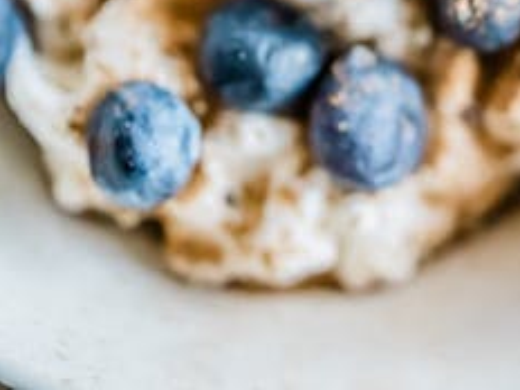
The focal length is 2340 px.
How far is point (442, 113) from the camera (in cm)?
25.2
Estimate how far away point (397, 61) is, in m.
0.253
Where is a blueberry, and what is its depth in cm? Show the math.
Location: (368, 122)
Edges: (359, 45), (373, 189)
Span in pixels = √((373 − 359)² + (189 − 45)²) = 145 px
Actual span ≈ 1.5 cm
Depth = focal length × actual span ÷ span in pixels = 2340 × 1.5 ÷ 145 = 24.2 cm
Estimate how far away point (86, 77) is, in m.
0.252
